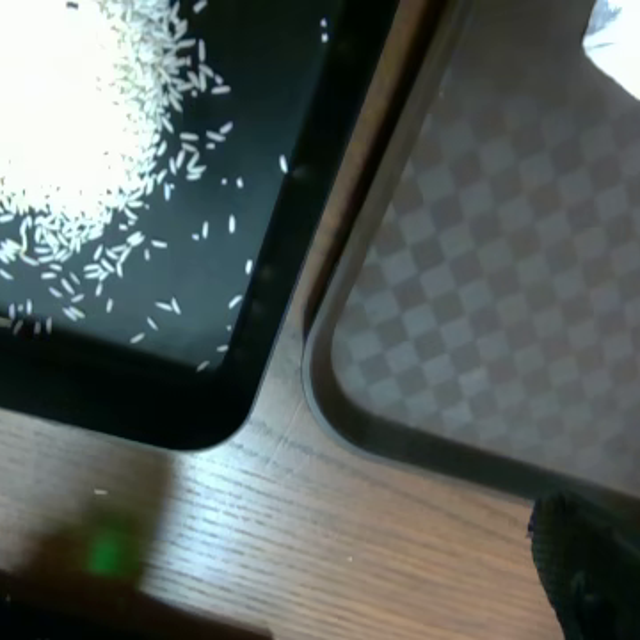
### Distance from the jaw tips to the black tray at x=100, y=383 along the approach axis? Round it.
Close to 0.13 m.

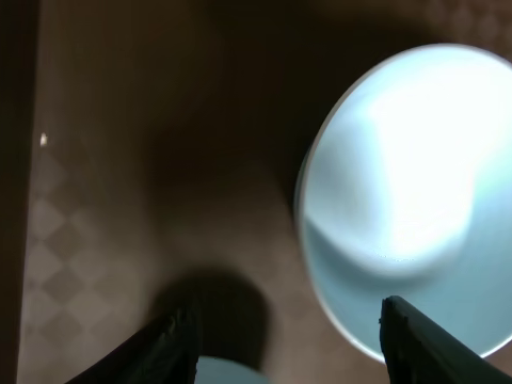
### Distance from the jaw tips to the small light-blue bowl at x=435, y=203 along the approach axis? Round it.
Close to 0.09 m.

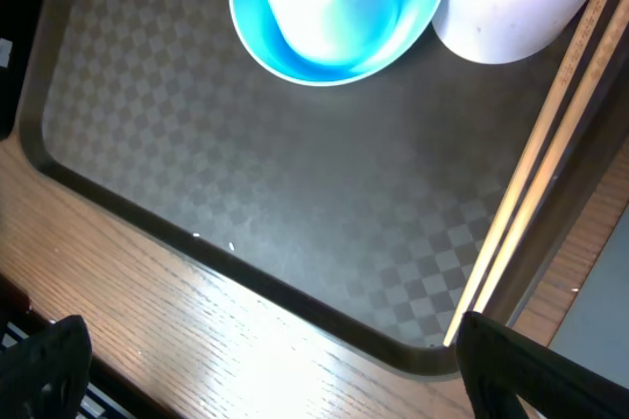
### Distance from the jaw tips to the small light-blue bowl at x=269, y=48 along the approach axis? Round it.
Close to 0.18 m.

